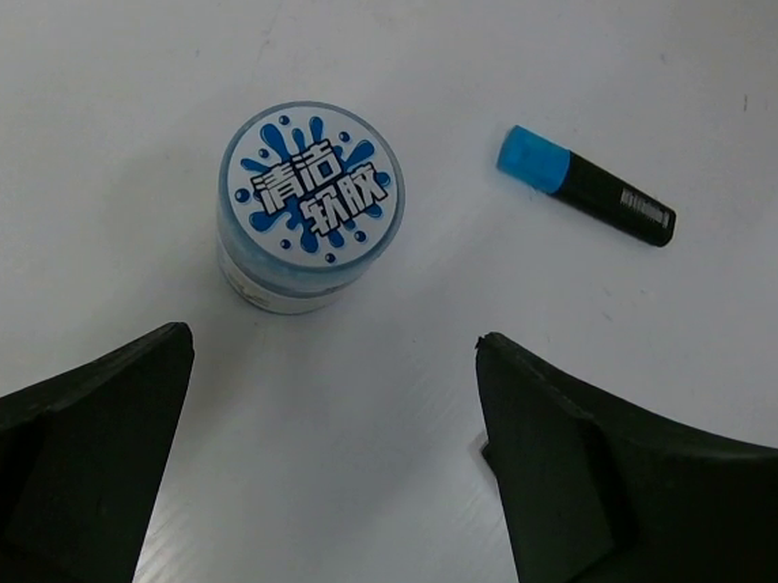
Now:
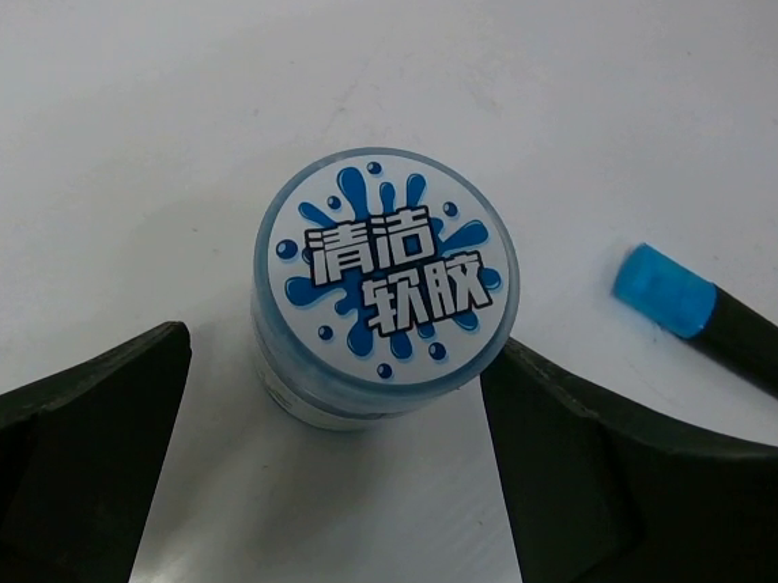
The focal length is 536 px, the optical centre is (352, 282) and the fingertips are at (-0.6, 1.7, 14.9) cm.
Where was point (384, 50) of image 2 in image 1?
out of view
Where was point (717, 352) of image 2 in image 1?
[575, 201]
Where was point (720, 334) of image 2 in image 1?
[574, 187]
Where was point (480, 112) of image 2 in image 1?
[382, 29]
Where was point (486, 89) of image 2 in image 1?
[384, 8]
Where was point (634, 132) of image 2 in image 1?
[507, 33]
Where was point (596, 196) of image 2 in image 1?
[480, 90]
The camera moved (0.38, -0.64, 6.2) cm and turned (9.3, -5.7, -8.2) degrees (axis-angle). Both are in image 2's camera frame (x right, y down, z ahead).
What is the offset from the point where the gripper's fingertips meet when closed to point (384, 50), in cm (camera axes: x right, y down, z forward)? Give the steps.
In image 1: out of view, so can't triangulate
Depth by eye ≈ 23.8 cm
Right of the camera = (x - centre x) × depth / focal length = (384 - 352) × 23.8 / 536 = 1.4 cm
Down from the camera = (y - centre y) × depth / focal length = (50 - 282) × 23.8 / 536 = -10.3 cm
Offset = (right, down, depth) - fingertips = (1.4, -10.3, 23.8) - (-0.6, 1.7, 14.9) = (2.0, -12.0, 8.9) cm
Between the fingers? no
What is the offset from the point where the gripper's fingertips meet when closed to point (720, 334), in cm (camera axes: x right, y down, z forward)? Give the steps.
In image 1: (574, 187)
Lens distortion: small
Corrected for the turn = (574, 187) rotated by (-9.3, 5.7, 8.2) degrees = (642, 310)
Parallax in x = 642 - 720 = -78 px
Pixels from centre = 642 - 352 = 290 px
Depth = (focal length × move right - pixels from centre × move ahead) / parallax = (536 × 0.38 - 290 × 6.2) / (-78) = (203.68 - 1798) / (-78) = -1594.32 / (-78) = 20.4 cm
Right of the camera ≈ 14.2 cm
Down from the camera ≈ 2.1 cm
Offset = (right, down, depth) - fingertips = (14.2, 2.1, 20.4) - (-0.6, 1.7, 14.9) = (14.8, 0.4, 5.5) cm
Between the fingers? no
